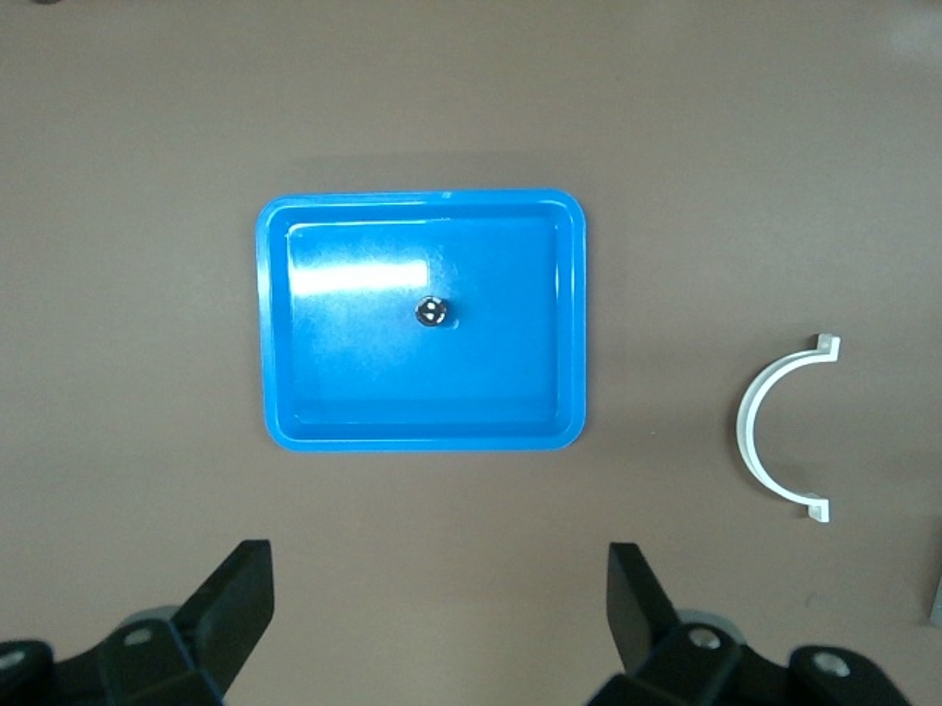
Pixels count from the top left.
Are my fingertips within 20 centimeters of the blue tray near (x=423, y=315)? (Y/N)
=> N.
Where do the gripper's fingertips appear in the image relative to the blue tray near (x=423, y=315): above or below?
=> Below.
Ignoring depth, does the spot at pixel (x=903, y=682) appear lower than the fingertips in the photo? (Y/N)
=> Y.
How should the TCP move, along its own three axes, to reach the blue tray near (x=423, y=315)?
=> 4.2 centimeters left, then 7.0 centimeters up, then 40.2 centimeters forward.
